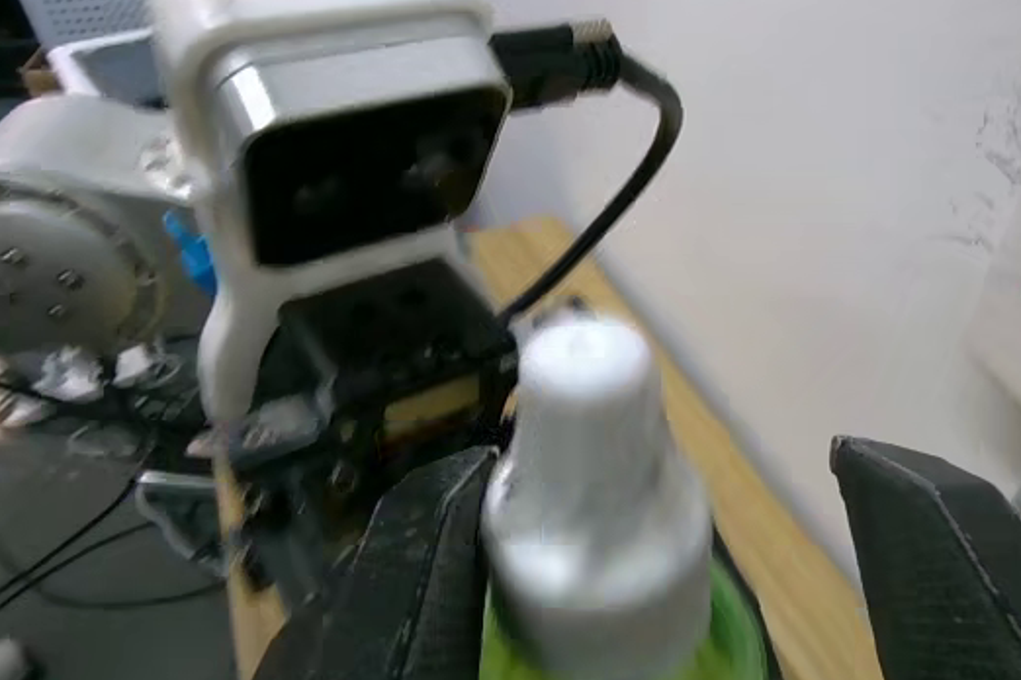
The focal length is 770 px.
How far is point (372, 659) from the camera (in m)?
0.064
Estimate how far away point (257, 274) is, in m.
0.132
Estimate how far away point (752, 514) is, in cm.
42.2
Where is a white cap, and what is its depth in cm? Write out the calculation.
Pixel: (597, 526)
Edges: (484, 532), (699, 484)
Size in the image = √((699 - 484)² + (532 - 484)²) = 220 px
Physical size ≈ 2.5 cm
Distance = focal length · physical size / size in the image = 770 · 2.5 / 220 = 8.8 cm
